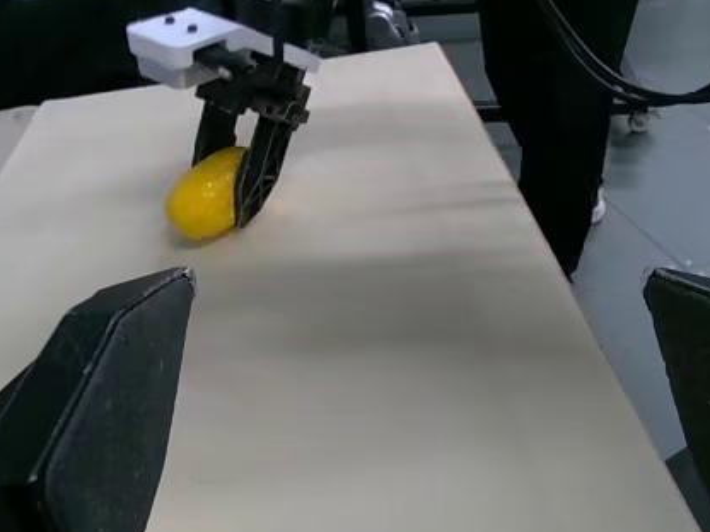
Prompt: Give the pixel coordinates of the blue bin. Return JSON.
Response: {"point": null}

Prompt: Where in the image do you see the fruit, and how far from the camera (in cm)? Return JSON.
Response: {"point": [203, 193], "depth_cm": 42.8}

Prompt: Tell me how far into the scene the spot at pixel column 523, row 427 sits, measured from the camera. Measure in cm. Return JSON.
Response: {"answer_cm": 30.4}

